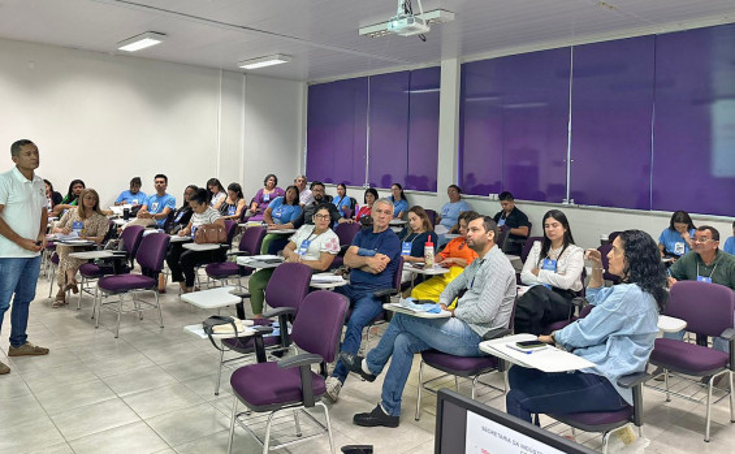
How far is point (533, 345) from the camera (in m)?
2.926
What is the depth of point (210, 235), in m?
6.516
